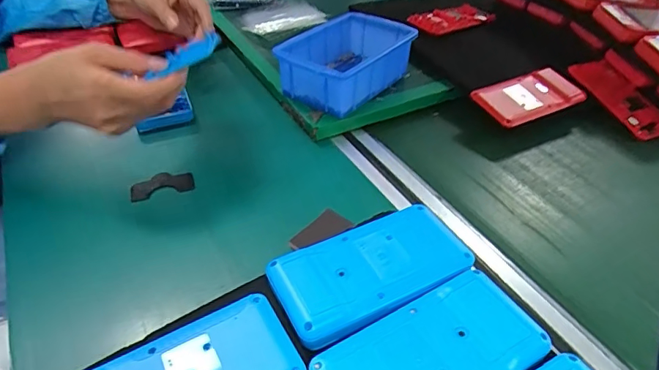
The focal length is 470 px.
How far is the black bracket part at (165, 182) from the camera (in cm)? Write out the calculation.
Opposite edges: (129, 192), (194, 178)
Actual size ≈ 6.1 cm
Size in the image = √((194 − 129)² + (192 − 178)²) = 66 px
Distance = focal length × actual size / size in the image = 470 × 6.1 / 66 = 43.4 cm
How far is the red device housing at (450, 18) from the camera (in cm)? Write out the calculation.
Opposite edges: (406, 20), (495, 15)
Actual size ≈ 12.1 cm
Size in the image = √((495 − 406)² + (20 − 15)²) = 89 px
Distance = focal length × actual size / size in the image = 470 × 12.1 / 89 = 63.9 cm
